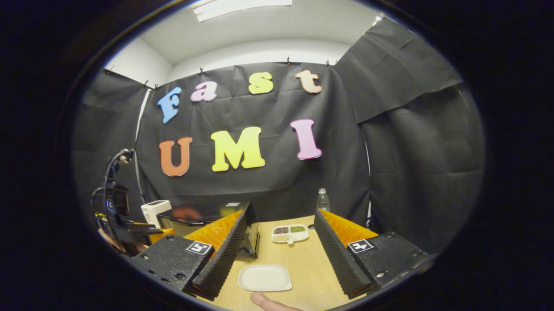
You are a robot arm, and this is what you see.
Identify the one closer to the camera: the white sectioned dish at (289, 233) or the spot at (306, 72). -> the white sectioned dish at (289, 233)
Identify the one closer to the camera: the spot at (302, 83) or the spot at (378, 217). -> the spot at (378, 217)
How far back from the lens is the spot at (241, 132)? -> 87.8cm
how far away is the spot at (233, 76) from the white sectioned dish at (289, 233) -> 127.2cm
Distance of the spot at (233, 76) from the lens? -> 90.7cm
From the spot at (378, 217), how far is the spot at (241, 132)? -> 120.2cm
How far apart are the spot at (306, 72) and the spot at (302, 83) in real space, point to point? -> 17.6cm
